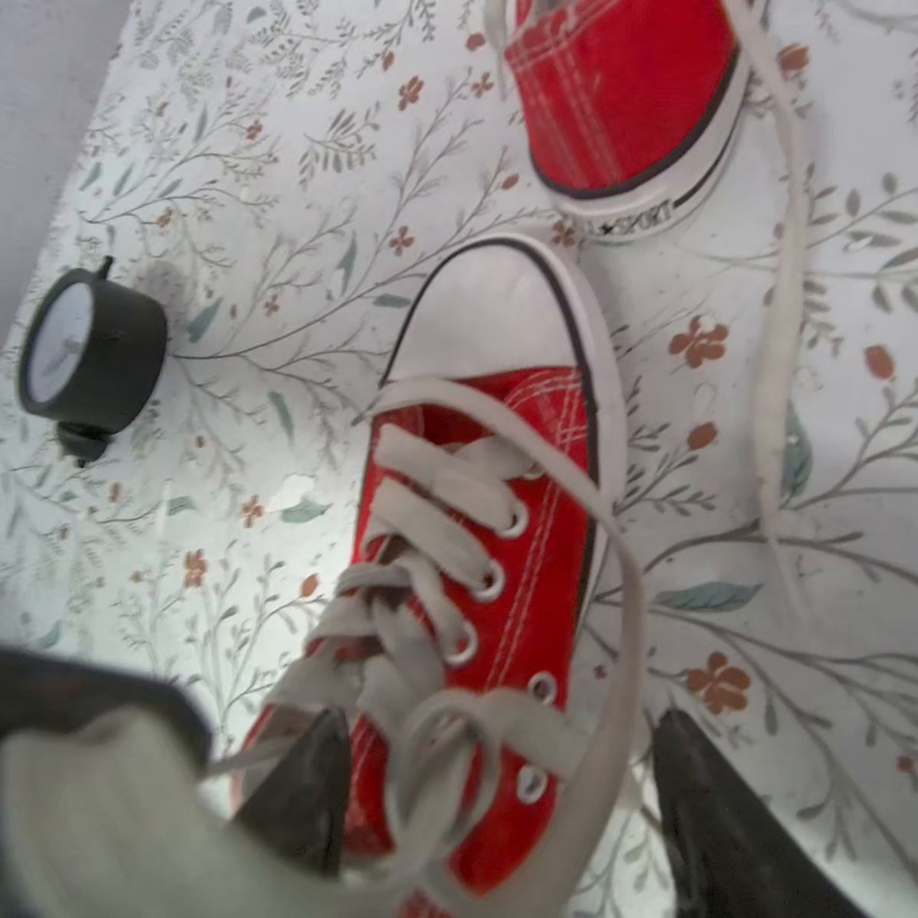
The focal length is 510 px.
Where's the small black round clock seen at 92,355 relative to the claw, left or right?
[A] left
[B] right
A
In the gripper frame, how far must I translate up or down so I'm aligned with the small black round clock seen at 92,355?
up by 0.2 inches
The gripper must shift which way to line up with the shoe seen at 440,645, left or right?
[A] left
[B] right
A
Is the small black round clock seen at 92,355 beyond where the jaws end up after a 20 inches advance along their pointing direction?
[A] No
[B] Yes
A
what depth is the shoe seen at 440,645 at
[A] 2.5 inches
[B] 4.9 inches
[C] 3.5 inches
B
